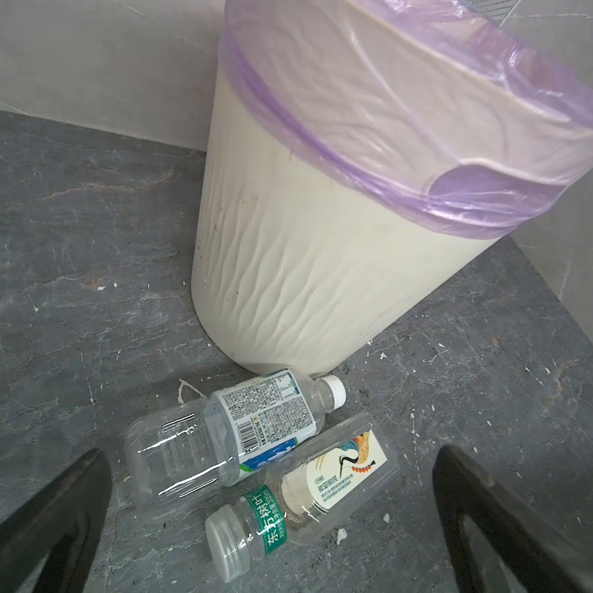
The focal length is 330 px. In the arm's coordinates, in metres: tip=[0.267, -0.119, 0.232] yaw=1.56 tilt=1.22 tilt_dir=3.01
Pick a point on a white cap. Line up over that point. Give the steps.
White cap: at (226, 534)
Spot straight below the gripper: (178, 554)
Error right in the picture ≈ 0.025 m
Error up in the picture ≈ 0.006 m
Picture right, in the arm's axes = (cos(yaw), sin(yaw)) = (cos(1.56), sin(1.56)) = (0.011, 1.000)
Picture up, in the arm's axes = (-sin(yaw), cos(yaw)) = (-1.000, 0.011)
Move = error right × picture right + error up × picture up = 0.025 × (0.011, 1.000) + 0.006 × (-1.000, 0.011) = (-0.006, 0.025) m
Target = tip + move = (0.267, -0.119) + (-0.006, 0.025) = (0.261, -0.094) m
Distance to move = √((-0.006)² + 0.025²) = 0.026 m
Lined up already (within 0.02 m)? 0.026 ≥ 0.02, so no
